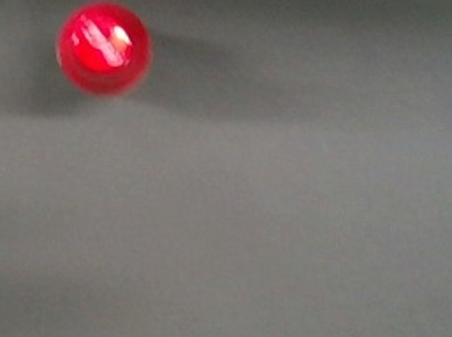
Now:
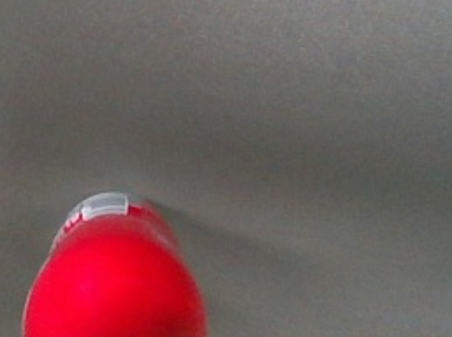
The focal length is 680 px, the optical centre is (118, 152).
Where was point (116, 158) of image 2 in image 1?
out of view
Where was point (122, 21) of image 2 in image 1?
out of view
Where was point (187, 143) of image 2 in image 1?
out of view
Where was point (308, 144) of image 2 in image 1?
out of view
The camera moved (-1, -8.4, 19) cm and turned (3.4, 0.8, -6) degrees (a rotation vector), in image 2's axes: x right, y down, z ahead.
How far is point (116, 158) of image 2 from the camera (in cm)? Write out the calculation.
Match in image 1: out of view, so can't triangulate
Estimated depth ~ 29.4 cm
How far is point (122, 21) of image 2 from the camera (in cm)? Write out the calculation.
Match in image 1: out of view, so can't triangulate
Estimated depth ~ 29.1 cm
